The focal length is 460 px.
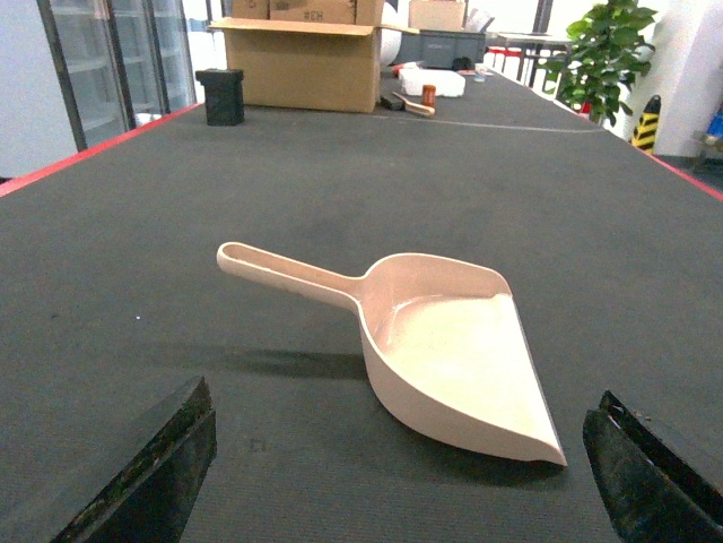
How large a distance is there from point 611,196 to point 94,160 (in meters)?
1.037

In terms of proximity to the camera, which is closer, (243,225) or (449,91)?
(243,225)

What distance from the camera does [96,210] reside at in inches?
27.89

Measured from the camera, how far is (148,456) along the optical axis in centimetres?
7.8

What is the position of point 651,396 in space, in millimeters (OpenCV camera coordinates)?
(239, 98, 389)

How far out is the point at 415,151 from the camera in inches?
44.19

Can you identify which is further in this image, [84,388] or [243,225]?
[243,225]

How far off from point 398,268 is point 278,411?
0.189 m

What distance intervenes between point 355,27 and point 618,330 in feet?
3.866

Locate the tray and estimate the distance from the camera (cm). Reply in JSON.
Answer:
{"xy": [452, 351], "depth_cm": 43.5}

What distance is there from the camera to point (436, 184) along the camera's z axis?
912 millimetres

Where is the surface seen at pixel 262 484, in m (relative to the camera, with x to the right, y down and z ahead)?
(-0.074, 0.136, 0.304)

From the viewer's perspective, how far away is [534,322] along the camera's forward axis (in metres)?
0.487

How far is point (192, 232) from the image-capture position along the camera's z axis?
2.148 ft

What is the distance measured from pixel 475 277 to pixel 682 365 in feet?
0.714

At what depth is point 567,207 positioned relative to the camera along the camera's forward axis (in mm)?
810

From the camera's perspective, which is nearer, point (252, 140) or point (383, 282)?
point (383, 282)

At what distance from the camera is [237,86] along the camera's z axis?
120.3cm
